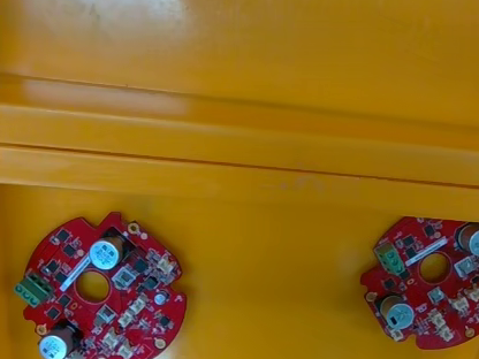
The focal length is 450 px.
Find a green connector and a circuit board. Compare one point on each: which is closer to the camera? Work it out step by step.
Green connector: at (33, 290), depth ~ 24.4 cm
Circuit board: at (469, 290), depth ~ 27.5 cm
Comparison: 24.4 < 27.5
Answer: green connector
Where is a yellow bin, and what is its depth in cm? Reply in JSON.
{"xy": [267, 83], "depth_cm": 23.4}
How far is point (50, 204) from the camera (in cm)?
24.3
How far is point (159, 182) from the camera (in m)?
0.18
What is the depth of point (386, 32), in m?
0.23
